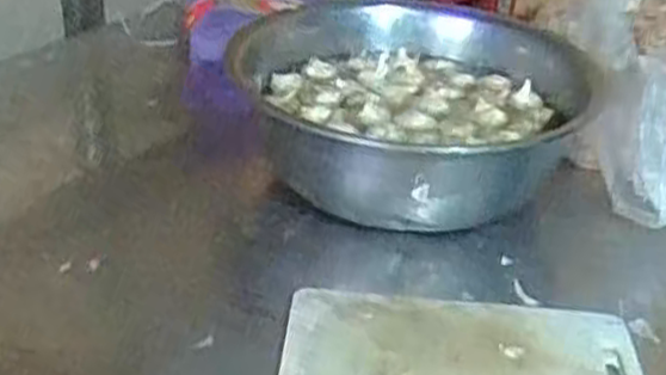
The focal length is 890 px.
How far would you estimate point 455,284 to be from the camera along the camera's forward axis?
3.162 ft

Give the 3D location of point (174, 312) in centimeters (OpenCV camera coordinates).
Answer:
(-15.5, 12.2, 88.3)

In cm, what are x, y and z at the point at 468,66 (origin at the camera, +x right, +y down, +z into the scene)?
(19.1, -17.1, 126.2)

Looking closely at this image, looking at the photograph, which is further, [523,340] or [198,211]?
[198,211]

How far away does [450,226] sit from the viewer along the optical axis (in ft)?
3.321

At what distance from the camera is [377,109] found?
1.106 meters

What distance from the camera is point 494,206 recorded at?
3.301ft

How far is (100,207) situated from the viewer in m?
1.090

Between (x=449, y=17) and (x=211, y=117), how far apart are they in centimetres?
35.2

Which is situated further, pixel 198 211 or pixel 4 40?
pixel 4 40

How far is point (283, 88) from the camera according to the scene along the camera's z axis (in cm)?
114.7

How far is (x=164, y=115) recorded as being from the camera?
1290 millimetres

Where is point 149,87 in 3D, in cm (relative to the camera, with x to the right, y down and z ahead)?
(-26.2, -14.2, 131.5)

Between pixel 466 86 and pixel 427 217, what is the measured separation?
25.6 centimetres

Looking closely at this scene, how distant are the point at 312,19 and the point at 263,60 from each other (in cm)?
8.8

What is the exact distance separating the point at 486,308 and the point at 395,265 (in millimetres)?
130

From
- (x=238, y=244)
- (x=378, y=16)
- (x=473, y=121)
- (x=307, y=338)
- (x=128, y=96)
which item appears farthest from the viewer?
(x=128, y=96)

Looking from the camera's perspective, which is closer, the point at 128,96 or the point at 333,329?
the point at 333,329

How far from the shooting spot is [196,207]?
1.055 m

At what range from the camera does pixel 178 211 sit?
3.504 ft

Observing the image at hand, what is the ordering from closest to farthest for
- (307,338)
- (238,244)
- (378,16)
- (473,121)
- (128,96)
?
(307,338)
(238,244)
(473,121)
(378,16)
(128,96)

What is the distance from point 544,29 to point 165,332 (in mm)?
676

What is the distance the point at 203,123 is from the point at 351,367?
52.6cm
